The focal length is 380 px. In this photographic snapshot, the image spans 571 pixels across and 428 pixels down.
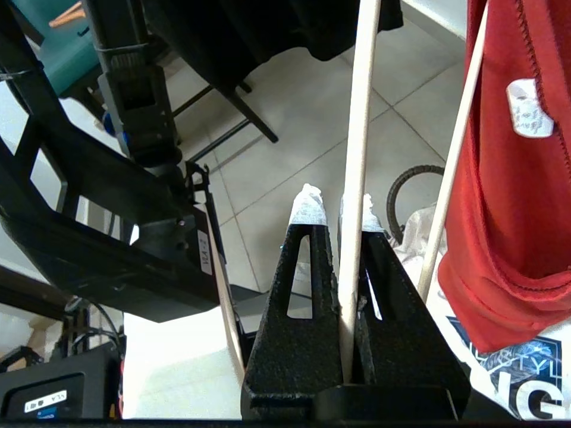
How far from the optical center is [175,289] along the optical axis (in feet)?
0.844

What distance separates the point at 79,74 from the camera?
1.037 metres

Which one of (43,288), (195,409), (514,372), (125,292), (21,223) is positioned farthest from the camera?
(43,288)

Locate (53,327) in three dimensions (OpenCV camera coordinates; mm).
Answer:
(-829, 406, 1402)

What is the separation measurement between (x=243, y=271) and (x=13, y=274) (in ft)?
2.361

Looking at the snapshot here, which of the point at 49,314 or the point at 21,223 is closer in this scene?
the point at 21,223

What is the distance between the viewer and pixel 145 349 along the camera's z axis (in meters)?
0.276

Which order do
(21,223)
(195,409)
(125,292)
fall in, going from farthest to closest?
(195,409), (125,292), (21,223)

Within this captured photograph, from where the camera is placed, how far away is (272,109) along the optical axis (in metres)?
1.535

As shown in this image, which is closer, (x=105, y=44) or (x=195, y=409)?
(x=195, y=409)

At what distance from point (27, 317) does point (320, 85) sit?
1.341 metres

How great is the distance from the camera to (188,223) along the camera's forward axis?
322 millimetres

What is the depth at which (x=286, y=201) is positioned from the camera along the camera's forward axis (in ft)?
4.188

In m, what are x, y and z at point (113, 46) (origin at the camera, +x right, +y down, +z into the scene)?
(-0.201, -0.197, 0.458)

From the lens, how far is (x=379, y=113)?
4.057ft

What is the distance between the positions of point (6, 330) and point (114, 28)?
1340 mm

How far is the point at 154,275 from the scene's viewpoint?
24.4cm

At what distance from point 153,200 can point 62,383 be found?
0.978 feet

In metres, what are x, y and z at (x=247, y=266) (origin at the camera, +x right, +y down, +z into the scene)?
(-0.120, 0.169, 1.252)

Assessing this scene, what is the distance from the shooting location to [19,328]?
1.375 metres

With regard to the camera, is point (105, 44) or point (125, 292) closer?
point (125, 292)

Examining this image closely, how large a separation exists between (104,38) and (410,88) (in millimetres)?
1011

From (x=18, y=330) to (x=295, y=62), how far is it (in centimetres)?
144.9
